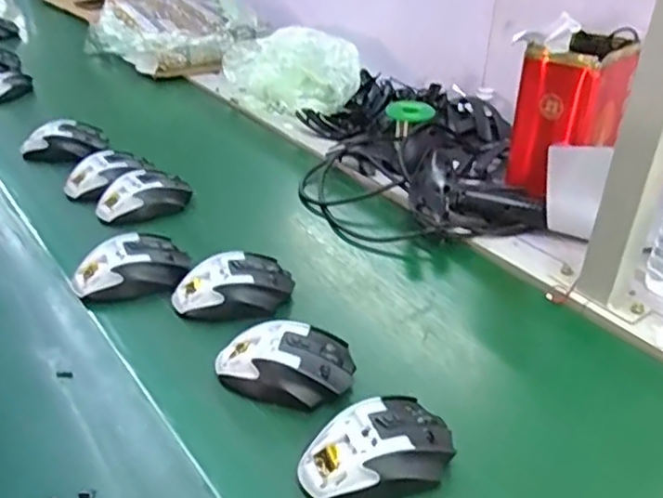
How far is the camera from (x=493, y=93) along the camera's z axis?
3.322ft

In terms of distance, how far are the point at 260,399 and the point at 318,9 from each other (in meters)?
0.972

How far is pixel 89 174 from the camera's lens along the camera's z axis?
814mm

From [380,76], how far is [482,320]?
54.2 centimetres

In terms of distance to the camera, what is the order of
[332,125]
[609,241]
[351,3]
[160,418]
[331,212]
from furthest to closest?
1. [351,3]
2. [332,125]
3. [331,212]
4. [609,241]
5. [160,418]

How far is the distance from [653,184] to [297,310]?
1.162ft

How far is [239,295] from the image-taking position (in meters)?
0.620

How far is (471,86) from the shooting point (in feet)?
3.440

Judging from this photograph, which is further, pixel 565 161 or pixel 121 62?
pixel 121 62

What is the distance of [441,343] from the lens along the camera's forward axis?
0.604 meters

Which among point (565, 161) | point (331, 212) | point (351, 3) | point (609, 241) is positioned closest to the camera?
point (609, 241)

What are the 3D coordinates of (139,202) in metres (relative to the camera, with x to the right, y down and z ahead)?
(-0.229, -0.056, 0.769)

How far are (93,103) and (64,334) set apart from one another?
777 millimetres

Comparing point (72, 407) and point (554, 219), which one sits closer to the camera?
point (72, 407)

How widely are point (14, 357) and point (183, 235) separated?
26.3cm

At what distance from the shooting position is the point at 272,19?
51.33 inches

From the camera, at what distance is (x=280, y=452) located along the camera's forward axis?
0.494m

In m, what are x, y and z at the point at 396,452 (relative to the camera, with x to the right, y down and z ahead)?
(0.046, 0.143, 0.454)

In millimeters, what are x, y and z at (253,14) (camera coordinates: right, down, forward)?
(-152, -461, 1264)

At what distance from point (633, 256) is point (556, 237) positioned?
5.38 inches

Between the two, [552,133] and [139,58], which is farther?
[139,58]

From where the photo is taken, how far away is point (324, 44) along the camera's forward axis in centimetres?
111.1

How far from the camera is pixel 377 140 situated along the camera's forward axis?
923 mm
